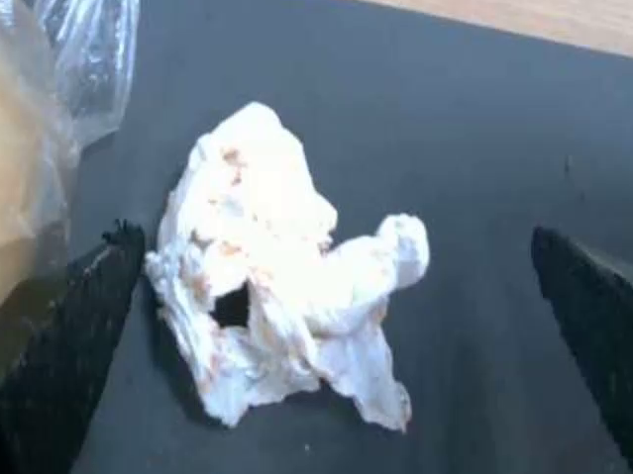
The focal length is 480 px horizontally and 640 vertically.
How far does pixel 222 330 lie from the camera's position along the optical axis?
10.7 centimetres

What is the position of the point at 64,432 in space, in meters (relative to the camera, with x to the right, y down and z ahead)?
(-0.045, 0.026, 0.084)

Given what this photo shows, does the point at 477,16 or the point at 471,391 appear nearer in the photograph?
the point at 471,391

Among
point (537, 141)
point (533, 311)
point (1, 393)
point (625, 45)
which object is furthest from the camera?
point (625, 45)

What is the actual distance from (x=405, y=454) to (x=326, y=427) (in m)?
0.022

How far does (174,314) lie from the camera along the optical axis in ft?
0.343

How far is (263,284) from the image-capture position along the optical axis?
0.327 feet

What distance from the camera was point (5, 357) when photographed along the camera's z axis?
2.88 inches

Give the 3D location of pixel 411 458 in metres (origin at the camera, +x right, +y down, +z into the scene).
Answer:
(0.024, 0.042, 0.123)

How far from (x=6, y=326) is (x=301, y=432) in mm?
65

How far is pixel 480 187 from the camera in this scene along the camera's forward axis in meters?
0.173

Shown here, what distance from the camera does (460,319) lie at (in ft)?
0.478

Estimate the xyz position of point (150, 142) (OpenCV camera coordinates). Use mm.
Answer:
(-48, -21, 138)

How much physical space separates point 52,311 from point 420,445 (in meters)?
0.090

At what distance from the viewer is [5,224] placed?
0.082 meters

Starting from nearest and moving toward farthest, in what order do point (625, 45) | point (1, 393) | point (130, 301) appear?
point (1, 393) → point (130, 301) → point (625, 45)

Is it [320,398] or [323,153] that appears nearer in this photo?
[320,398]

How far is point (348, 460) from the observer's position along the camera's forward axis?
117mm

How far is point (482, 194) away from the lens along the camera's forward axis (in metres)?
0.172

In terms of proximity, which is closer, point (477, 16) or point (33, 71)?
point (33, 71)

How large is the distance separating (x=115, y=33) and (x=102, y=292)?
0.056 meters

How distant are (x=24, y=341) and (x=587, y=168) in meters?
0.203

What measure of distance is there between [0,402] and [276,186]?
5.9cm
